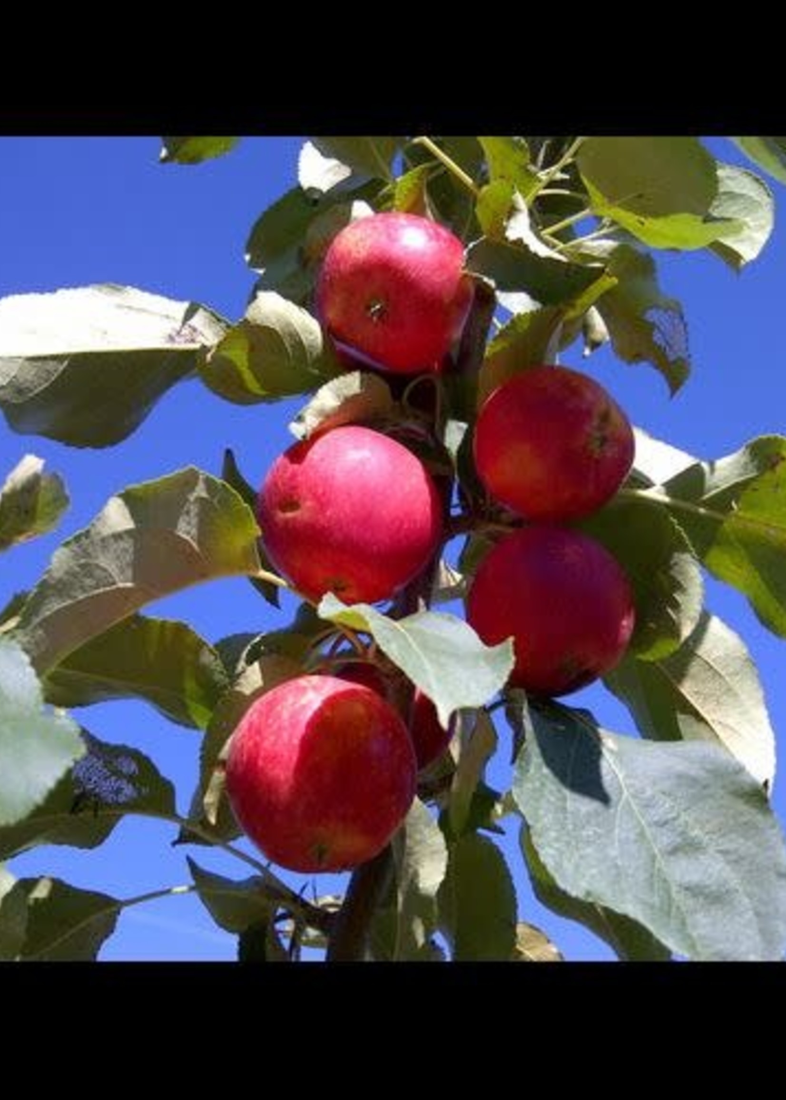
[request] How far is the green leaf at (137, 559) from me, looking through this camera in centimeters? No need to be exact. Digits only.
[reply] 91
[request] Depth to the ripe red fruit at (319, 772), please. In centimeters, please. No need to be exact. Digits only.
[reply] 87
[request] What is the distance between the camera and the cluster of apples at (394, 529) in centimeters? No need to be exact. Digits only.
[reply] 90
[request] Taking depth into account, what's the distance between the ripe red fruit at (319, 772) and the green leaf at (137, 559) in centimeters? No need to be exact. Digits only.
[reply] 11
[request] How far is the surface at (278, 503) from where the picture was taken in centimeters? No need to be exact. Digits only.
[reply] 91
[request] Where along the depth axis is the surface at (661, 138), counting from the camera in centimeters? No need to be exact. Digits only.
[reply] 97
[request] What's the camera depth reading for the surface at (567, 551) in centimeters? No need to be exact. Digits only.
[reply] 91
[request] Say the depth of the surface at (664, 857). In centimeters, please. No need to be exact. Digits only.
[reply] 86
